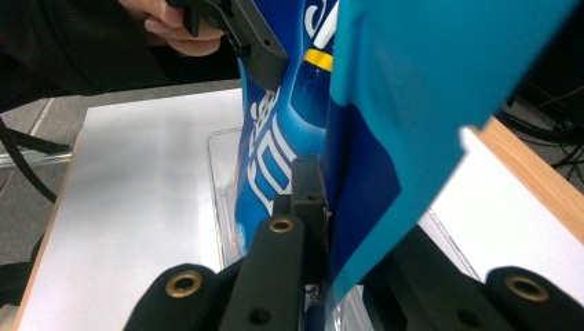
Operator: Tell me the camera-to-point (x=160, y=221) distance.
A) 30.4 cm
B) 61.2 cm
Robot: A
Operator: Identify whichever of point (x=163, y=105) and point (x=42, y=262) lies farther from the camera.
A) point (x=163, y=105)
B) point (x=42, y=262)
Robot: A
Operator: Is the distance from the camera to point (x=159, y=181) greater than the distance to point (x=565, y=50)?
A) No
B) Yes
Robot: A
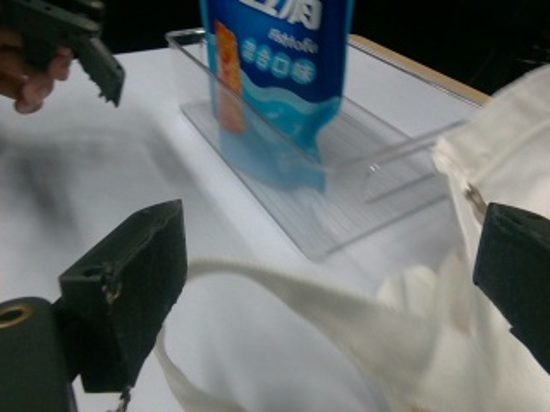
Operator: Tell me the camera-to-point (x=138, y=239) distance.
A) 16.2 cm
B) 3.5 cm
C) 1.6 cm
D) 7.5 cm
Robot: D
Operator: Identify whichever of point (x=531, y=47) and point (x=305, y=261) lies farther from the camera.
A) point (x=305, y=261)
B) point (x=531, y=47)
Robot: B
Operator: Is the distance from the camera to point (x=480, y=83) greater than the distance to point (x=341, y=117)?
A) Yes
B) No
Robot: A
